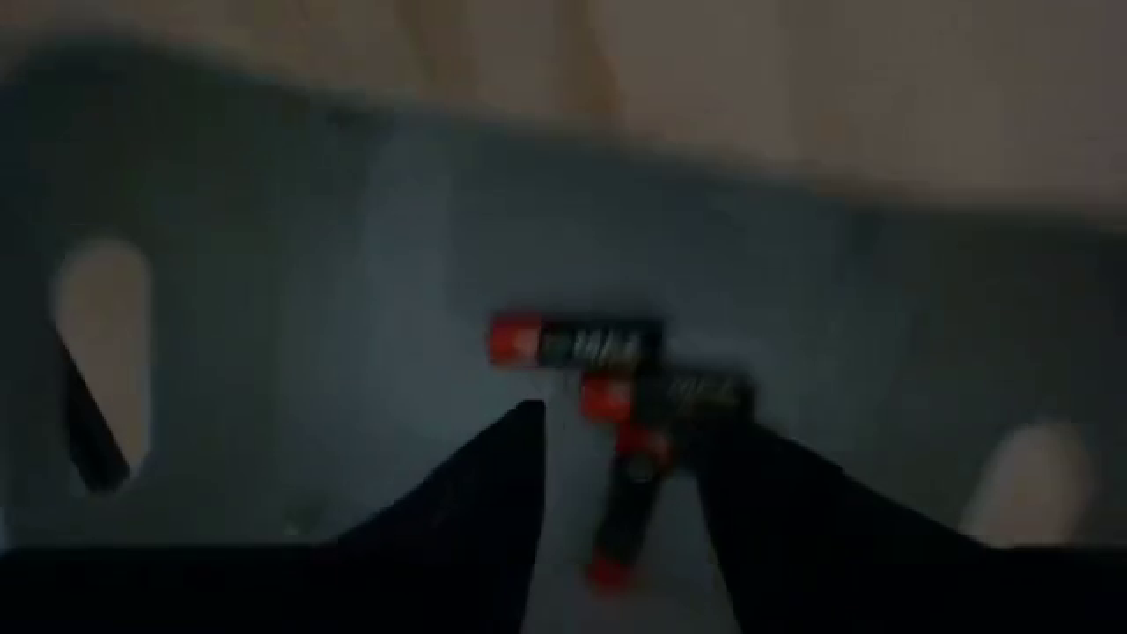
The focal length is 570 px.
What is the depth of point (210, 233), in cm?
17.6
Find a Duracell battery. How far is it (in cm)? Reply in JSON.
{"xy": [534, 342], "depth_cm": 16.6}
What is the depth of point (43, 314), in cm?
19.0
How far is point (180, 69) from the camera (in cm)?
16.4
